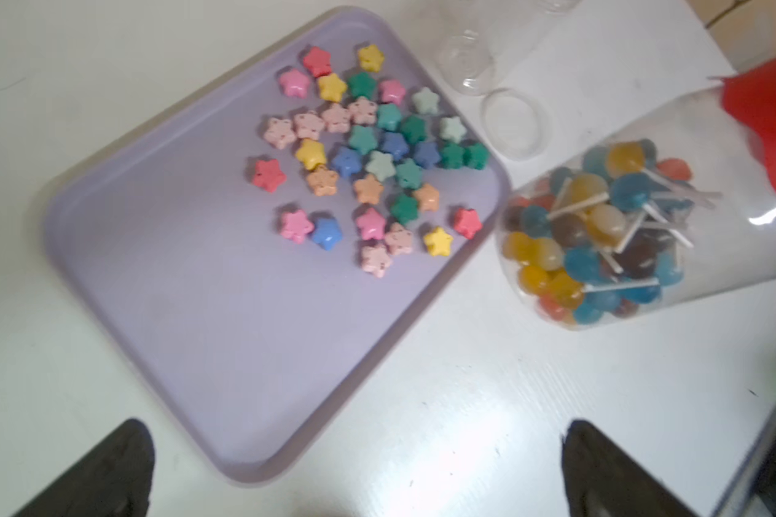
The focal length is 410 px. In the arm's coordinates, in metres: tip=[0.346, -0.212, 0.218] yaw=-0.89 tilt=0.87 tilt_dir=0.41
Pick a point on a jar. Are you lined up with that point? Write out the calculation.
Jar: at (716, 238)
Going straight down, the gripper lands at: (269, 397)
Gap right in the image ≈ 0.152 m
Gap up in the image ≈ 0.061 m
Image right, in the arm's axes = (cos(yaw), sin(yaw)) = (cos(-0.89), sin(-0.89)) = (0.629, -0.777)
Image up, in the arm's axes = (-sin(yaw), cos(yaw)) = (0.777, 0.629)
Move = gap right × image right + gap up × image up = 0.152 × (0.629, -0.777) + 0.061 × (0.777, 0.629) = (0.143, -0.080) m
Target = tip + move = (0.346, -0.212) + (0.143, -0.080) = (0.489, -0.292) m
Distance to move = √(0.143² + (-0.080)²) = 0.164 m
Lined up (within 0.02 m)? 0.164 ≥ 0.02, so no
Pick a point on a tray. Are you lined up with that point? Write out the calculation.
Tray: at (167, 301)
Going straight down, the gripper lands at: (269, 397)
Gap right in the image ≈ -0.071 m
Gap up in the image ≈ 0.056 m
Image right, in the arm's axes = (cos(yaw), sin(yaw)) = (cos(-0.89), sin(-0.89)) = (0.629, -0.777)
Image up, in the arm's axes = (-sin(yaw), cos(yaw)) = (0.777, 0.629)
Move = gap right × image right + gap up × image up = -0.071 × (0.629, -0.777) + 0.056 × (0.777, 0.629) = (-0.001, 0.090) m
Target = tip + move = (0.346, -0.212) + (-0.001, 0.090) = (0.345, -0.122) m
Distance to move = √((-0.001)² + 0.090²) = 0.090 m
Lined up (within 0.02 m)? 0.090 ≥ 0.02, so no
